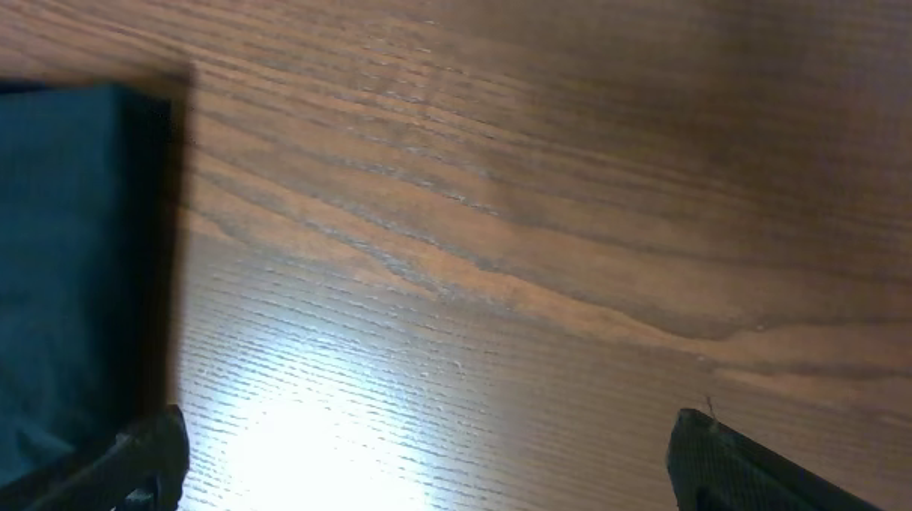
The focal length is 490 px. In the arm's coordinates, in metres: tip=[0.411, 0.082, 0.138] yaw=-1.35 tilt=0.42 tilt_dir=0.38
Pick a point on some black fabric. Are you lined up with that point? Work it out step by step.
Black fabric: at (57, 149)
Spot straight below the gripper: (448, 335)
Error right in the picture ≈ -0.196 m
Error up in the picture ≈ 0.092 m
Picture right, in the arm's axes = (cos(yaw), sin(yaw)) = (cos(-1.35), sin(-1.35)) = (0.219, -0.976)
Picture up, in the arm's axes = (-sin(yaw), cos(yaw)) = (0.976, 0.219)
Move = error right * picture right + error up * picture up = -0.196 * (0.219, -0.976) + 0.092 * (0.976, 0.219) = (0.047, 0.211) m
Goal = tip + move = (0.411, 0.082) + (0.047, 0.211) = (0.458, 0.293) m
Length of the move = sqrt(0.047^2 + 0.211^2) = 0.216 m
Lined up (within 0.02 m)? 0.216 >= 0.02, so no
